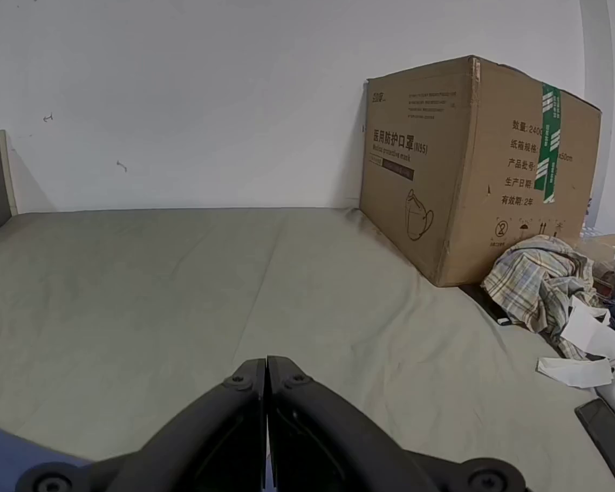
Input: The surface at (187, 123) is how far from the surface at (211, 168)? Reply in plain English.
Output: The distance is about 18.6 cm.
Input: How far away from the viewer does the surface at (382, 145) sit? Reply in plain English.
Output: Estimated at 94.4 cm.
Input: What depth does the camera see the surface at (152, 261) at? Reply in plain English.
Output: The surface at (152, 261) sits about 66.1 cm away.
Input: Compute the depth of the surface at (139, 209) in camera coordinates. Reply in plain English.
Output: Its depth is about 103.4 cm.
